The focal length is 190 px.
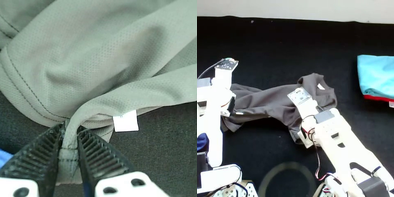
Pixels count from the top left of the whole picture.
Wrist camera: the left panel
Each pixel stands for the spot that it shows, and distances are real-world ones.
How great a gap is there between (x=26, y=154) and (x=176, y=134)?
0.462 ft

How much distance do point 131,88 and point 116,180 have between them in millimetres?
74

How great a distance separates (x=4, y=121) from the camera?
6.54 inches

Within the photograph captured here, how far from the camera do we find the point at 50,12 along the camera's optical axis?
0.132 meters

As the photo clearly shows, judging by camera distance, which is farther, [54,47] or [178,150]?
[178,150]

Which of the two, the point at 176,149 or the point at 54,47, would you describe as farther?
the point at 176,149

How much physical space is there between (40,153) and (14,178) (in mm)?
22

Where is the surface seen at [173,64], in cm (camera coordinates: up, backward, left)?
(2.9, -16.3, -6.3)

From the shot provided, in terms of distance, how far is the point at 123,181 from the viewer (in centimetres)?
8.8

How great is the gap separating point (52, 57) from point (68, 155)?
0.073m

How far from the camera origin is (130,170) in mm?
99

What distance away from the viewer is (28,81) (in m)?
0.139

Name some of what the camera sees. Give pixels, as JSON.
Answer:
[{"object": "white tag", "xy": [126, 122]}]

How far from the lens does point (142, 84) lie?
0.146 m

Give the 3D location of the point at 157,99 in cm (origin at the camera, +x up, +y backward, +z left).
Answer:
(-0.1, -14.7, -4.5)

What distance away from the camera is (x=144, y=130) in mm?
182

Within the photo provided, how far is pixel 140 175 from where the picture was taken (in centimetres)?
9.3

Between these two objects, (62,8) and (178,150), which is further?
(178,150)
